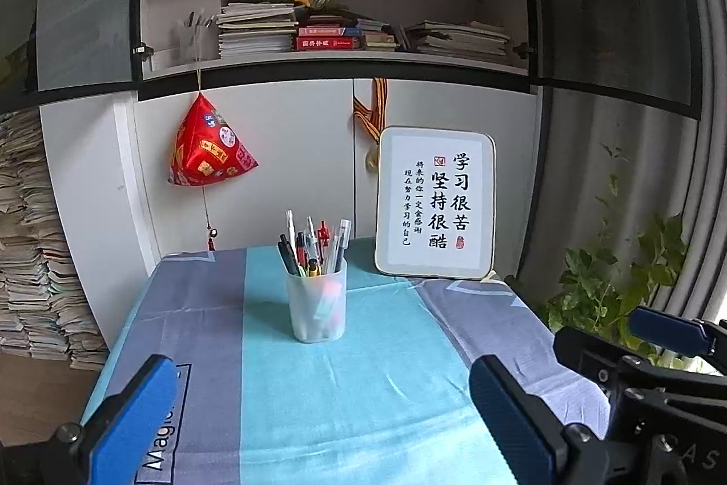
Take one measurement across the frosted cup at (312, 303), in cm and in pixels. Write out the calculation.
Physical size: about 6.4 cm
Endpoints: (289, 306), (345, 299)
Size in pixels = sqrt((345 - 289)^2 + (306 - 299)^2) = 56 px
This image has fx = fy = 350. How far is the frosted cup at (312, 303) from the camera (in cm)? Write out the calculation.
Depth = focal length * physical size / size in pixels = 350 * 6.4 / 56 = 40.0 cm
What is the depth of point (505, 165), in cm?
84.3
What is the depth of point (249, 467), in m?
0.260
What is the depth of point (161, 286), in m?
0.526
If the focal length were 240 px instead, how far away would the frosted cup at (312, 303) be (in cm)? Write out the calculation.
Depth = focal length * physical size / size in pixels = 240 * 6.4 / 56 = 27.4 cm
